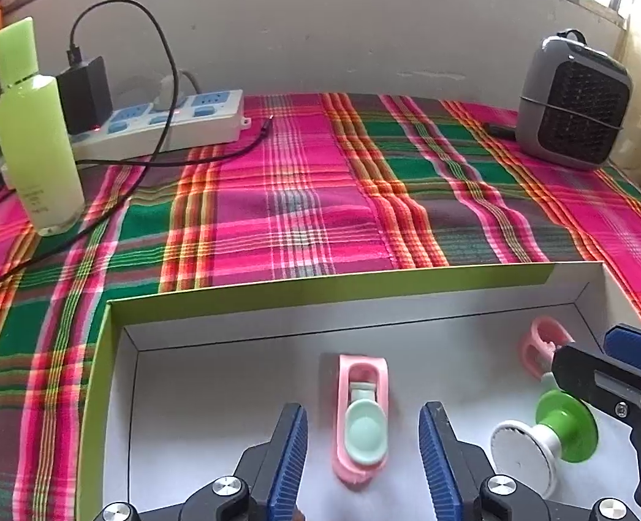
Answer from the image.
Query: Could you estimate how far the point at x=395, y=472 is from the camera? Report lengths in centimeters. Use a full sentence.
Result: The point at x=395, y=472 sits 12.3 centimeters from the camera.
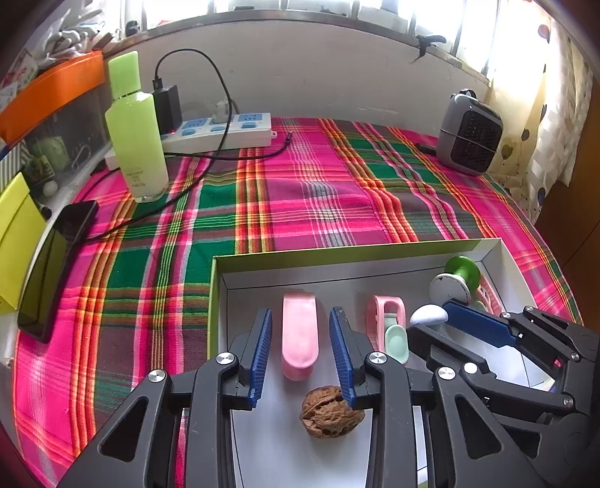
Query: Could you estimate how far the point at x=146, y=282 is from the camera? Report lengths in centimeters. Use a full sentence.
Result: The point at x=146, y=282 sits 14.6 centimeters from the camera.
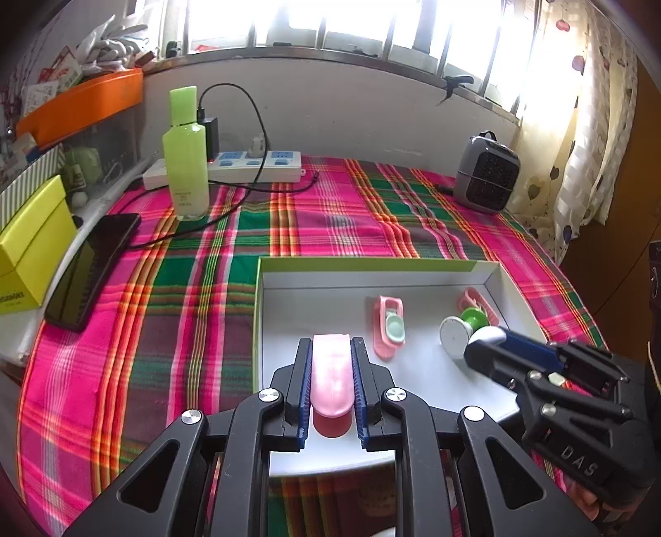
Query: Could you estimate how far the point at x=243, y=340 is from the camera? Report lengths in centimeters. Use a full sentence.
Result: The point at x=243, y=340 sits 17.5 centimeters from the camera.
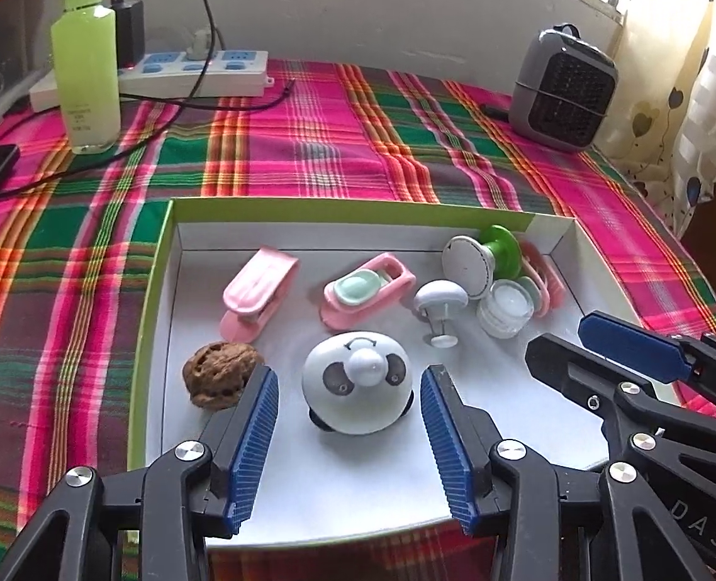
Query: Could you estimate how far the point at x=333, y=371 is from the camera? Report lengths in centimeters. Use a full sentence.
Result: The point at x=333, y=371 sits 14.3 centimeters from the camera.
